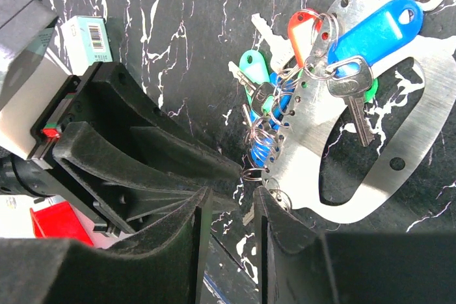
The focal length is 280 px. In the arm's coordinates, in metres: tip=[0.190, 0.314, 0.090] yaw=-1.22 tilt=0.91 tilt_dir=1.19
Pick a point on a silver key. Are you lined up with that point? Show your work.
Silver key: at (348, 87)
Going straight down, the gripper lands at: (300, 162)
Gap right in the picture ≈ 0.029 m
Gap up in the picture ≈ 0.052 m
Picture right, in the arm's axes = (cos(yaw), sin(yaw)) = (cos(-1.22), sin(-1.22)) = (0.344, -0.939)
Picture up, in the arm's axes = (-sin(yaw), cos(yaw)) = (0.939, 0.344)
Move = gap right · picture right + gap up · picture up = 0.029 · (0.344, -0.939) + 0.052 · (0.939, 0.344) = (0.059, -0.009) m
New position = tip + move = (0.190, 0.314) + (0.059, -0.009) = (0.249, 0.305) m
Distance to move = √(0.059² + (-0.009)²) = 0.060 m
Lined up (within 0.02 m)? 0.060 ≥ 0.02, so no
